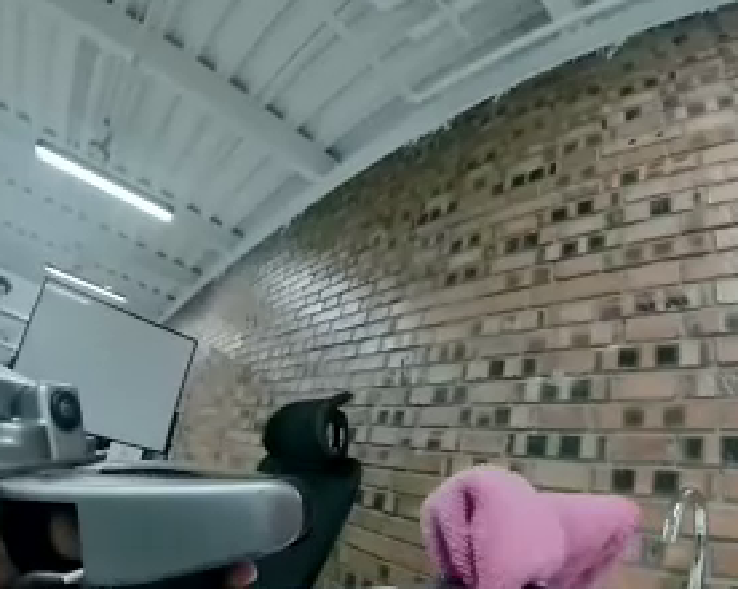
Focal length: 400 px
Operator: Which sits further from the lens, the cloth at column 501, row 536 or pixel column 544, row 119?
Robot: pixel column 544, row 119
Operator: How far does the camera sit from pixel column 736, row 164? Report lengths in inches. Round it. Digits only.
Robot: 26
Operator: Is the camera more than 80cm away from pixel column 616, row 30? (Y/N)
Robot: Y
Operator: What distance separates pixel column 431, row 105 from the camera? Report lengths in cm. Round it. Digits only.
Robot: 191
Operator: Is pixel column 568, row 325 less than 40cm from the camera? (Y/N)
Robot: N
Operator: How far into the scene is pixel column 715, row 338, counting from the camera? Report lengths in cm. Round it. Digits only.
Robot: 55
